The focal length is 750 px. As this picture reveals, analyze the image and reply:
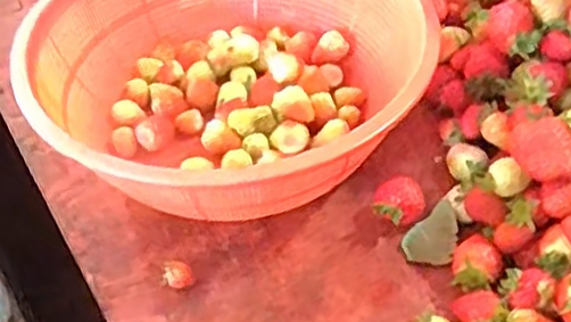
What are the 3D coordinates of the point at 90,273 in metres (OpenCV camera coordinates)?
(-0.132, 0.076, 0.506)

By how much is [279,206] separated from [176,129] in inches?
5.37

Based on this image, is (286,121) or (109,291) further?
(286,121)

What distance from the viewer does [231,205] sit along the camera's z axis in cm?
46.7

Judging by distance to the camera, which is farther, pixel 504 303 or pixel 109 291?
pixel 109 291

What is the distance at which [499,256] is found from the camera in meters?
0.462

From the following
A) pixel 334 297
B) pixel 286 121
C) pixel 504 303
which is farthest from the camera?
pixel 286 121

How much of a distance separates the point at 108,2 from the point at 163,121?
112 mm

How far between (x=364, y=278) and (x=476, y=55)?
0.195 metres

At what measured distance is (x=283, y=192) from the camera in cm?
46.0

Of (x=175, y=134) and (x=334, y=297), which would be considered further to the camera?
(x=175, y=134)

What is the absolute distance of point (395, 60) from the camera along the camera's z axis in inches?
22.64

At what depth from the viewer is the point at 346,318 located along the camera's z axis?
470 mm

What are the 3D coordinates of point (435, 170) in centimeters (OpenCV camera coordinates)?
(10.9, 0.7, 55.4)

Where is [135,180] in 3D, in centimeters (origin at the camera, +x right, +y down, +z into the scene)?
(-8.7, 1.1, 43.5)

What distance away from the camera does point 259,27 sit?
0.664m

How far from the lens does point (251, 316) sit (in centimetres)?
47.6

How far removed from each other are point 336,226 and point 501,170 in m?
0.118

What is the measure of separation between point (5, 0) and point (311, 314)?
1.676 ft

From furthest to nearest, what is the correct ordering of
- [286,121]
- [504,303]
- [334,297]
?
[286,121], [334,297], [504,303]

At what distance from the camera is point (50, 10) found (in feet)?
1.824

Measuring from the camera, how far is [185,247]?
1.677 feet

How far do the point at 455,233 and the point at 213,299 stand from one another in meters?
0.164
